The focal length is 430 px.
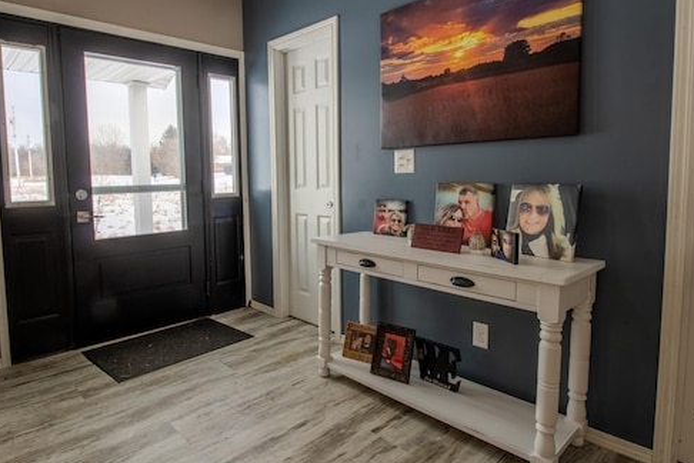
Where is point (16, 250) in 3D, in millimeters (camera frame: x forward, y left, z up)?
(2539, 2062, -120)

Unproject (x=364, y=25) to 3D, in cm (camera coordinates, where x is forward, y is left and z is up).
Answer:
(260, -10, 127)

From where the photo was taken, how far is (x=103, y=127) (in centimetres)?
283

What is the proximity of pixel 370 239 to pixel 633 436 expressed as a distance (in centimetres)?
140

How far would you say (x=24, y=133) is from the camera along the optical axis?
2.51 metres

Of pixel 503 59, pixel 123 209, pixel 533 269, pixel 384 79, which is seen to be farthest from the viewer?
pixel 123 209

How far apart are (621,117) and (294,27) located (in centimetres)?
218

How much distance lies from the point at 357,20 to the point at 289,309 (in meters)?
2.22

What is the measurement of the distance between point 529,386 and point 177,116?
2.87 meters

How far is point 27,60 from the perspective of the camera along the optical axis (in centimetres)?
249

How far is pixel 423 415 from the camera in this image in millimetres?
2181

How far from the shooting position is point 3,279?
2.49 m

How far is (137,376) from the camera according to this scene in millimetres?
2493

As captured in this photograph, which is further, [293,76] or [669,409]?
[293,76]

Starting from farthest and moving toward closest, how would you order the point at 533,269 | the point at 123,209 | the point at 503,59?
the point at 123,209 → the point at 503,59 → the point at 533,269

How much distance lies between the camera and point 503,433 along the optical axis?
1.86 m

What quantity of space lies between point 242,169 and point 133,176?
2.96 ft

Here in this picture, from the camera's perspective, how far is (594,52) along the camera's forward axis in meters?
1.81

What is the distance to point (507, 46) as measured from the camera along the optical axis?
201 cm

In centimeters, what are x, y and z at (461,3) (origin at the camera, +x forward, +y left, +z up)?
(214, -56, 113)

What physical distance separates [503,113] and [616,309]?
3.15 feet

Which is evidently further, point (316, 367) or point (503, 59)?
point (316, 367)

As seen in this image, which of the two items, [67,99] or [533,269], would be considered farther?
[67,99]
